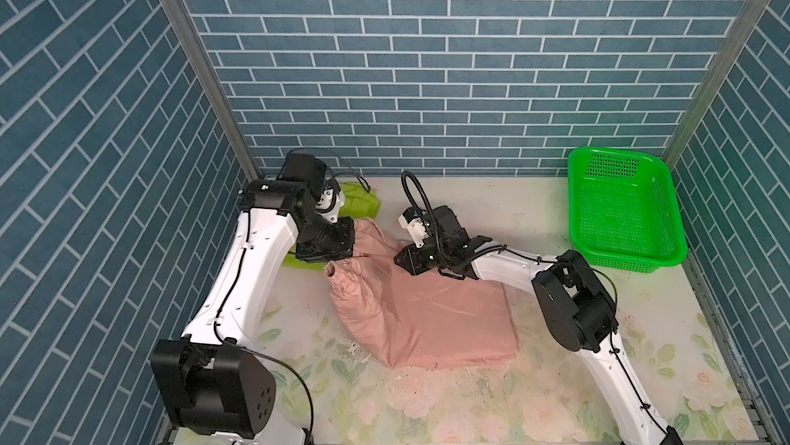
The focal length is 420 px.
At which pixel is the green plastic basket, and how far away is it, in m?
(625, 206), 1.182 m
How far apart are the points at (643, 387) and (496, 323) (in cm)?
34.9
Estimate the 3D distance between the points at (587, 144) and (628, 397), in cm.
74.8
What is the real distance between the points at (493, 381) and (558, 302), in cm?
33.7
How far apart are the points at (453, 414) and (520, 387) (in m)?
0.145
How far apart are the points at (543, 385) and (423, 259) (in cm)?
35.9
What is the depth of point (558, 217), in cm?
116.6
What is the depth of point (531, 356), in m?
0.901
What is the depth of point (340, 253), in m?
0.717
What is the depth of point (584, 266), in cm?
65.2
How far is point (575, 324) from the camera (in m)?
0.619
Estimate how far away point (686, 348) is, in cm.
91.4
